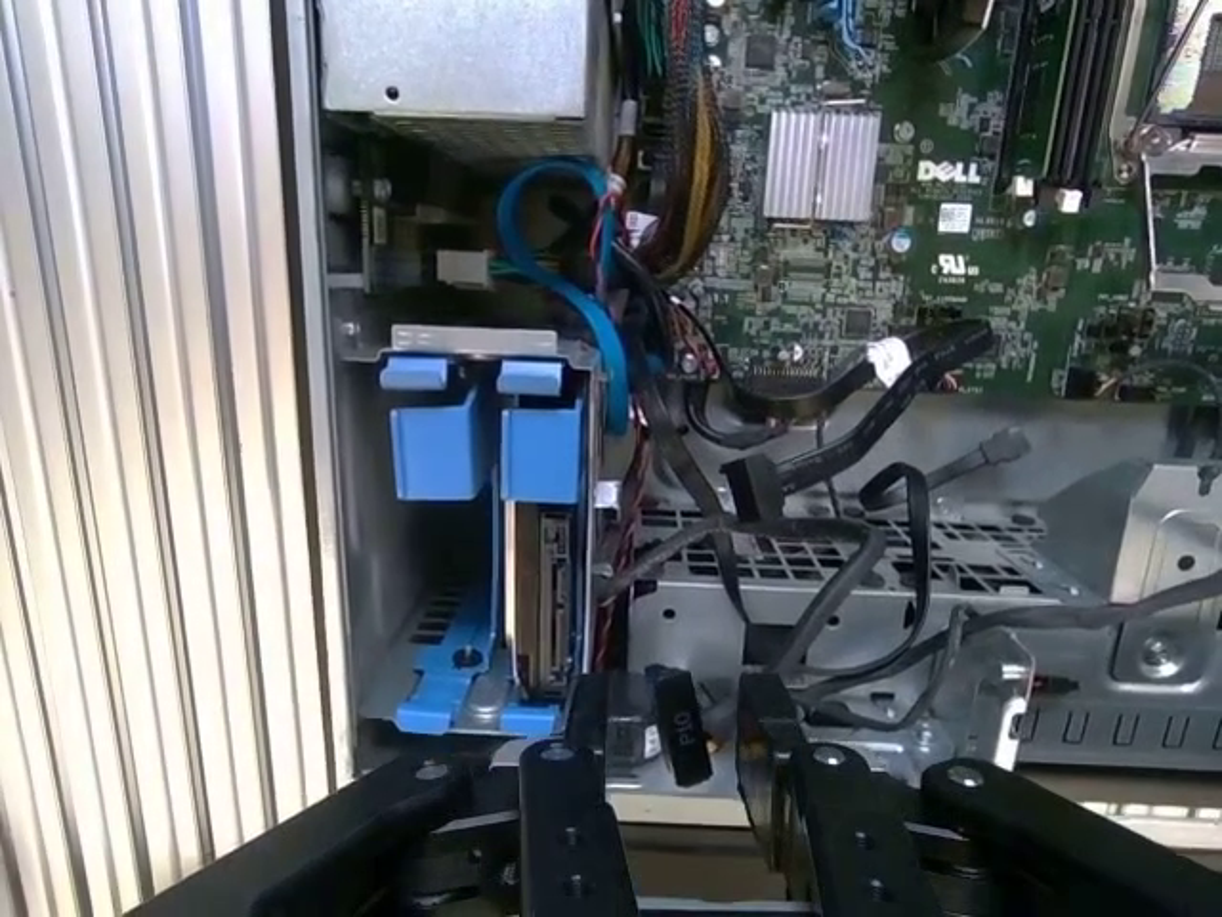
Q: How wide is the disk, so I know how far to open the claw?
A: roughly 16 millimetres
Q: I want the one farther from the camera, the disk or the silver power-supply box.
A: the disk
